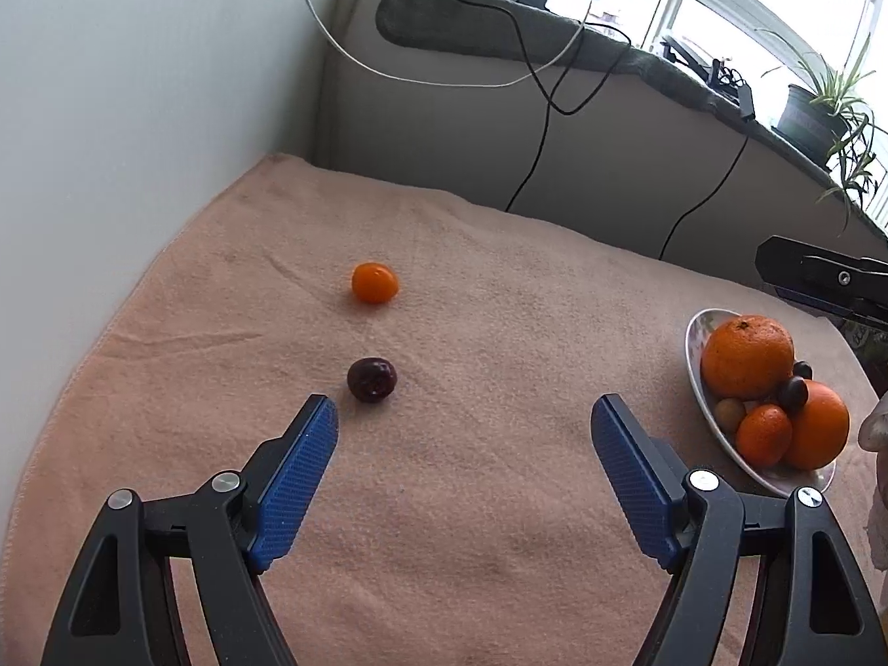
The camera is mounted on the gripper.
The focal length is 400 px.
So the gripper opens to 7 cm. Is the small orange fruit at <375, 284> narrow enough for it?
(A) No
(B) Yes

B

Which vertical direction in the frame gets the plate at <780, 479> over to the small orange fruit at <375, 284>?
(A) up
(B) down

A

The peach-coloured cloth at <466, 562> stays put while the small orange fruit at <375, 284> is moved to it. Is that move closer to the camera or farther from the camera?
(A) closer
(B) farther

A

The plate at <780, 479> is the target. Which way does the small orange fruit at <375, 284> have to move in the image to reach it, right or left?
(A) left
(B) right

B

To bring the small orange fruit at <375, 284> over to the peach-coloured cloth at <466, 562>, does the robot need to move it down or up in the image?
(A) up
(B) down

B

